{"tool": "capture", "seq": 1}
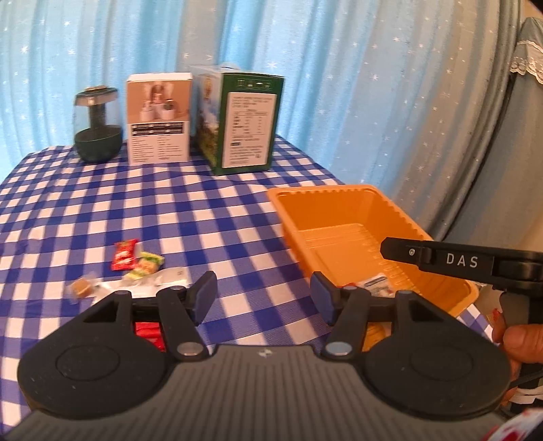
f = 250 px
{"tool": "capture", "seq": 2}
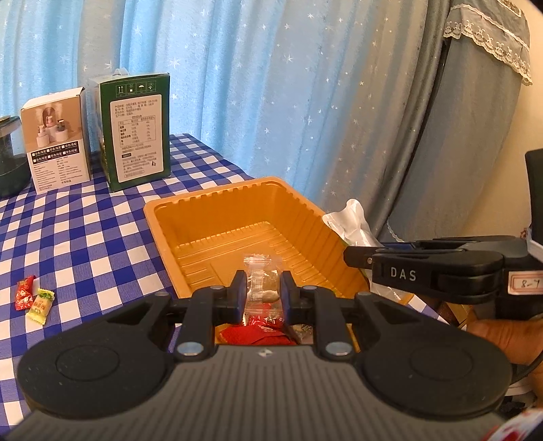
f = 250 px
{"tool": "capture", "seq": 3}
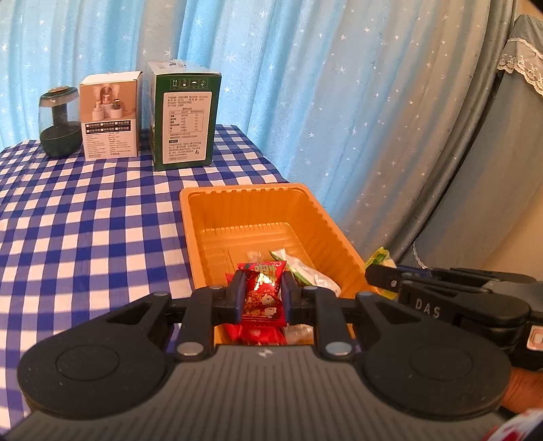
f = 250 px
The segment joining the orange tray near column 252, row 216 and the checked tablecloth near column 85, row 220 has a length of 28.4 cm.
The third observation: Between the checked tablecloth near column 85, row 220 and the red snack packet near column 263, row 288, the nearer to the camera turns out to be the red snack packet.
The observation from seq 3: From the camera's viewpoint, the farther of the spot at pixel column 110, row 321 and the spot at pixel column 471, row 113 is the spot at pixel column 471, row 113.
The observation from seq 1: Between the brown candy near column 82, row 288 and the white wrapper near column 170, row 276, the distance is 11.2 cm.
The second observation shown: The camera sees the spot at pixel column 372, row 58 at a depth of 82.3 cm.
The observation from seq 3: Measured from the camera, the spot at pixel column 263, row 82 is 73.4 cm away.
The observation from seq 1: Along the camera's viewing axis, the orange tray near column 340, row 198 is 39.5 cm out.
